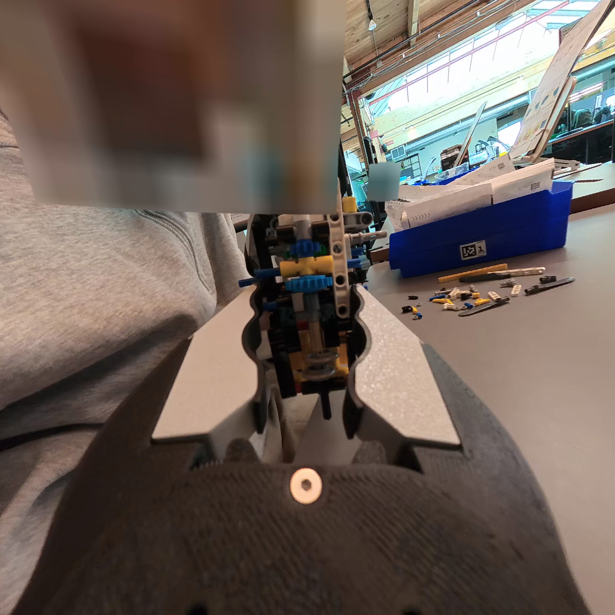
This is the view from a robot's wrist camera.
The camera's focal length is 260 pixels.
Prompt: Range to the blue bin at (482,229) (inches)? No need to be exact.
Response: The z-distance from the camera to the blue bin at (482,229) is 18 inches.

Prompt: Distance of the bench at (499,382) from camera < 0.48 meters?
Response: Yep.

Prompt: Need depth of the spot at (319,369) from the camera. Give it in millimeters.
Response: From the lens, the spot at (319,369) is about 140 millimeters away.

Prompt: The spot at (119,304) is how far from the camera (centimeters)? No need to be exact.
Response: The spot at (119,304) sits 20 centimeters from the camera.

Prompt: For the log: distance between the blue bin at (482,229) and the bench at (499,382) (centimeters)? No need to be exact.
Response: The actual distance between the blue bin at (482,229) and the bench at (499,382) is close to 35 centimeters.

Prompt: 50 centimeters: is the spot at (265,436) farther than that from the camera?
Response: Nope.

